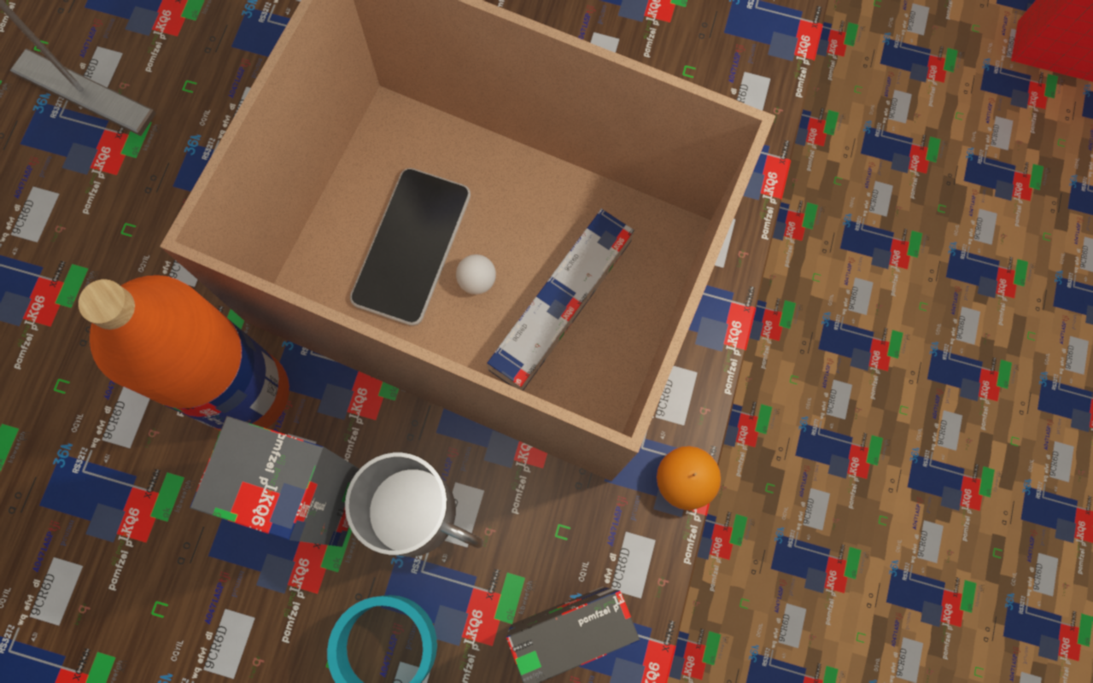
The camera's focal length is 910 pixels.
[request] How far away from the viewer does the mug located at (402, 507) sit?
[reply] around 872 mm
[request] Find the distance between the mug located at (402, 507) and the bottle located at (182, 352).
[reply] around 291 mm
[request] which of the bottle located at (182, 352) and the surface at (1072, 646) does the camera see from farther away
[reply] the surface at (1072, 646)
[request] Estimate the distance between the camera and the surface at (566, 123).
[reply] around 885 mm
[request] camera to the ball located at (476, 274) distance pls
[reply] around 891 mm
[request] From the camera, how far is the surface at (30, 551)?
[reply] around 859 mm
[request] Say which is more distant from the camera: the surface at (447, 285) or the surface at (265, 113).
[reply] the surface at (447, 285)
